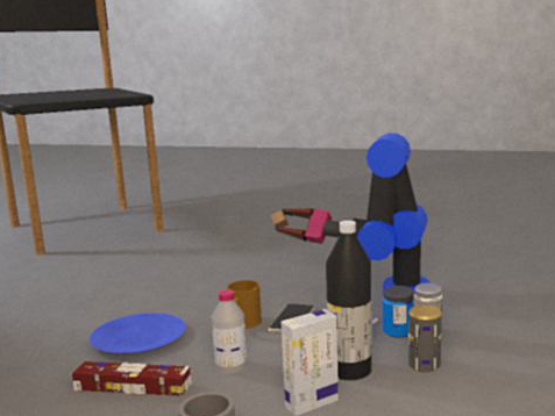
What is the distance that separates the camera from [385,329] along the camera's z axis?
1497 millimetres

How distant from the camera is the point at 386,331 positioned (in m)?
1.495

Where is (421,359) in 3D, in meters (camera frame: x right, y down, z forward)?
(0.286, 0.302, 1.320)

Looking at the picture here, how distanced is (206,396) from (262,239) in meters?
1.051

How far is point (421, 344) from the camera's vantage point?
51.65 inches

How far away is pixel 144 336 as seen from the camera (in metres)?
1.573

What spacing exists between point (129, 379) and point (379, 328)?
55.7cm

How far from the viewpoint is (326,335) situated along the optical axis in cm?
120.9

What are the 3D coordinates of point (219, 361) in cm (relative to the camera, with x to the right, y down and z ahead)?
(-11.5, 31.1, 138.7)

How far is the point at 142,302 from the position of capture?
1.778 metres

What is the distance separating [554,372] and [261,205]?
1556mm

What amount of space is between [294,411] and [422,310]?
0.324 m

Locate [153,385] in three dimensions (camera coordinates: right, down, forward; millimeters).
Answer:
(-233, 337, 1320)

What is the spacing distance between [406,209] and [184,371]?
0.657m

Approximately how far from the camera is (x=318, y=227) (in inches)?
67.46

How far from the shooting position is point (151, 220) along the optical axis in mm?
2539

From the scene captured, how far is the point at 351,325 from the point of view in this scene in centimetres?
129.1
